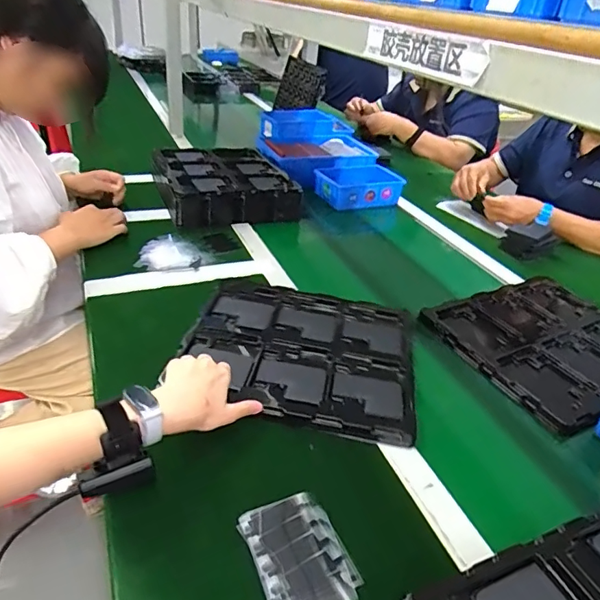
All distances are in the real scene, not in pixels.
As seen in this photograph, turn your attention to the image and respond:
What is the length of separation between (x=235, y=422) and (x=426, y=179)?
3.782 feet

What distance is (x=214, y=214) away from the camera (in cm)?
105.0

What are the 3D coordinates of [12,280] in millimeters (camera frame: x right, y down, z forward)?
(-454, -31, 759)

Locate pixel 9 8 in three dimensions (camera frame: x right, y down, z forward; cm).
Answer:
(-43.8, -44.0, 73.2)

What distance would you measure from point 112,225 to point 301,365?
494mm

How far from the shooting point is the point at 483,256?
115.4 centimetres

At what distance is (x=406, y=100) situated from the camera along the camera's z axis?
6.425 ft

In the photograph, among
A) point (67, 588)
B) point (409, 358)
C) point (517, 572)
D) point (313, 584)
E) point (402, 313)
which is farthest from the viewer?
point (67, 588)

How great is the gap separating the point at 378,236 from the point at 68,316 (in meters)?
0.765

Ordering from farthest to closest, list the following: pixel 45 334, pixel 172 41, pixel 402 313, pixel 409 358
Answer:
1. pixel 172 41
2. pixel 45 334
3. pixel 402 313
4. pixel 409 358

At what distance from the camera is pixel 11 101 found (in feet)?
2.865

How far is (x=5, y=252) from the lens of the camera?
2.540 ft

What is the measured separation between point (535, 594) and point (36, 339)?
890mm

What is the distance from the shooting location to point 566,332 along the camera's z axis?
2.708ft

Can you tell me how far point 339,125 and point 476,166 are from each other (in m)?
0.449

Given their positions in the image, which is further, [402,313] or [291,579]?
[402,313]

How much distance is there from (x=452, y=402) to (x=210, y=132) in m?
2.098

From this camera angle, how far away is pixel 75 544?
3.786ft

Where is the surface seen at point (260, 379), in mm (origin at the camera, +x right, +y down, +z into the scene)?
(-52, 105, 638)

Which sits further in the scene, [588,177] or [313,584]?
[588,177]

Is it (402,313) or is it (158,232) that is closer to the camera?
(402,313)

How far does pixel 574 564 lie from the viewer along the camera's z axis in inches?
15.65

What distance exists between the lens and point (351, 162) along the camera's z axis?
4.282 feet
